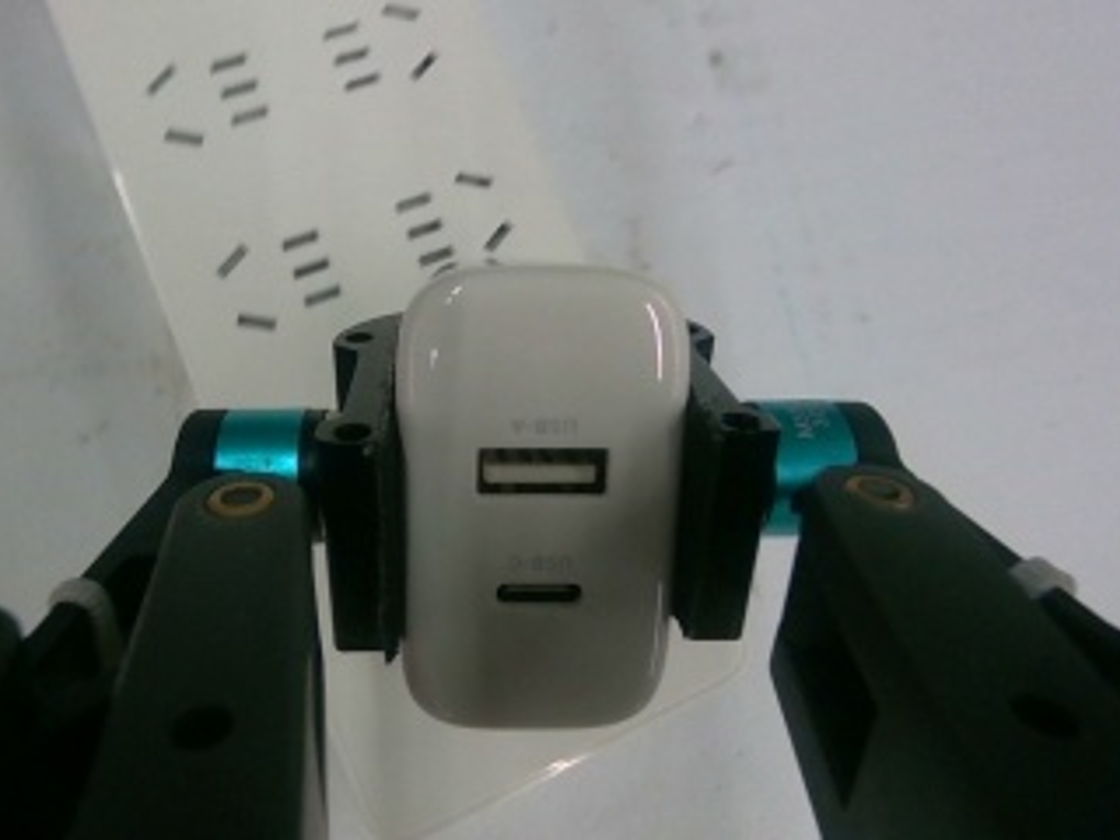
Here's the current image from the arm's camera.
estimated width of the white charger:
34 mm
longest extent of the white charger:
60 mm
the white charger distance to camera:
92 mm
